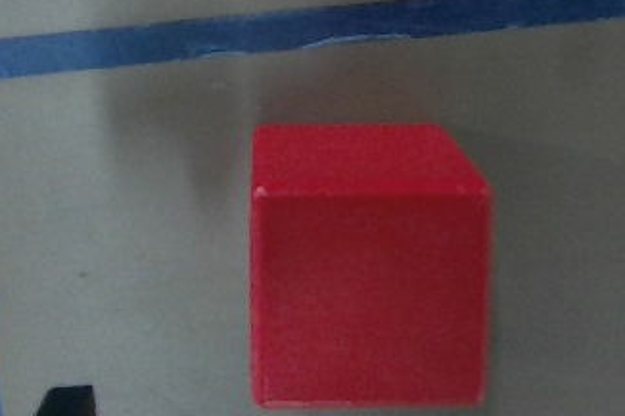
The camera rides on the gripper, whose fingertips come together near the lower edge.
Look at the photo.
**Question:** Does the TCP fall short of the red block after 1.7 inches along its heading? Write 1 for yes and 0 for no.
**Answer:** 0

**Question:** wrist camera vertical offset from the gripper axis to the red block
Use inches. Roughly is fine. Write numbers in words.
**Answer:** Up by one inch

